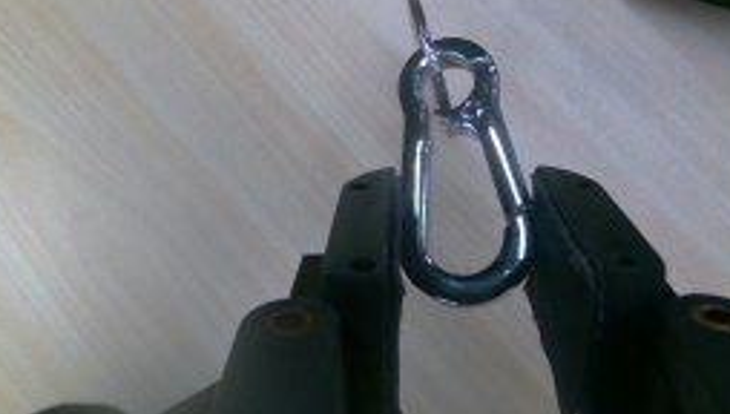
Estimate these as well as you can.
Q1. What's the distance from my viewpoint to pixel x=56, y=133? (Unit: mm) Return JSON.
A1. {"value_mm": 178}

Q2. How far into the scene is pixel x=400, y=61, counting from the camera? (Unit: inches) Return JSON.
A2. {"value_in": 6.4}

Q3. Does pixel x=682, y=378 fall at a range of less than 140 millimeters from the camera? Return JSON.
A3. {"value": true}

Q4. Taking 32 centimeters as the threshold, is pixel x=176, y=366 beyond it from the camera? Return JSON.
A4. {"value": false}

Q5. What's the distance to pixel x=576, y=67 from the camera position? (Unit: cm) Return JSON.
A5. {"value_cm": 15.6}

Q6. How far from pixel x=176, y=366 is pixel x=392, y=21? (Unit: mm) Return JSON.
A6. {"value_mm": 111}

